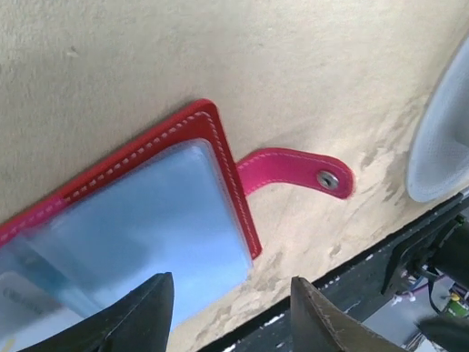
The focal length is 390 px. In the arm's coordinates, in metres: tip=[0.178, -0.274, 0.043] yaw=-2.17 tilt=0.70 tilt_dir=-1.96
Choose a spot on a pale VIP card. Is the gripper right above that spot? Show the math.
Pale VIP card: at (14, 316)
Going straight down, the gripper lands at: (193, 246)
Error right in the image: about -0.067 m
Error up in the image: about 0.008 m, ignoring height (the point only appears below the landing spot because of the viewpoint)
Image right, in the arm's axes = (cos(yaw), sin(yaw)) = (cos(-2.17), sin(-2.17)) = (-0.564, -0.826)
Image up, in the arm's axes = (-sin(yaw), cos(yaw)) = (0.826, -0.564)
Move = error right * image right + error up * image up = -0.067 * (-0.564, -0.826) + 0.008 * (0.826, -0.564) = (0.044, 0.051) m
Target = tip + move = (0.178, -0.274) + (0.044, 0.051) = (0.222, -0.223) m
Distance to move = sqrt(0.044^2 + 0.051^2) = 0.067 m
Lined up (within 0.02 m)? 0.067 >= 0.02, so no
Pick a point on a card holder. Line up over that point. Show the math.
Card holder: at (147, 216)
Going straight down, the gripper lands at: (193, 246)
Error right in the image: about -0.017 m
Error up in the image: about 0.026 m
Image right, in the arm's axes = (cos(yaw), sin(yaw)) = (cos(-2.17), sin(-2.17)) = (-0.564, -0.826)
Image up, in the arm's axes = (-sin(yaw), cos(yaw)) = (0.826, -0.564)
Move = error right * image right + error up * image up = -0.017 * (-0.564, -0.826) + 0.026 * (0.826, -0.564) = (0.031, -0.001) m
Target = tip + move = (0.178, -0.274) + (0.031, -0.001) = (0.209, -0.275) m
Distance to move = sqrt(0.031^2 + (-0.001)^2) = 0.031 m
Lined up before the move (within 0.02 m)? 0.031 >= 0.02, so no
